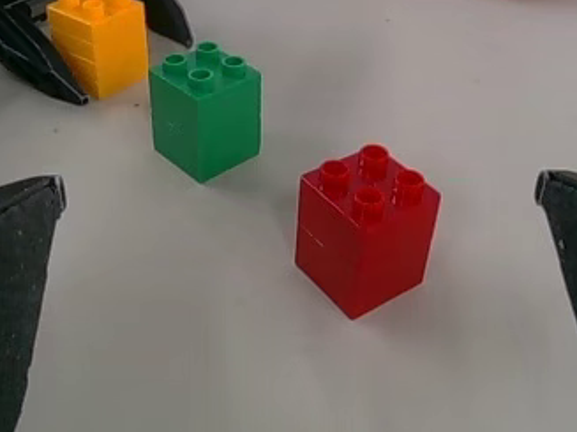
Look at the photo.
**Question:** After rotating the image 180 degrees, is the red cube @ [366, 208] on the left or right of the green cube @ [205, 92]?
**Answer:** left

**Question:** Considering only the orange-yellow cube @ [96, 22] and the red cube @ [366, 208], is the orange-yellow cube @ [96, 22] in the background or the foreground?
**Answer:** the background

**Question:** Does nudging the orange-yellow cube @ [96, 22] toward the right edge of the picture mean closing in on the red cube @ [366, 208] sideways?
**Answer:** yes

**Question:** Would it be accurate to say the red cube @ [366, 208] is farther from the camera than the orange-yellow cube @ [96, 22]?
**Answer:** no

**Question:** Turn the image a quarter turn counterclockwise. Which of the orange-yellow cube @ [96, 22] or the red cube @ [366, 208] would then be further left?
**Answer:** the orange-yellow cube

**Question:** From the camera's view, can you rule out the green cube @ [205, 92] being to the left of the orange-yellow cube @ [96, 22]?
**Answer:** yes

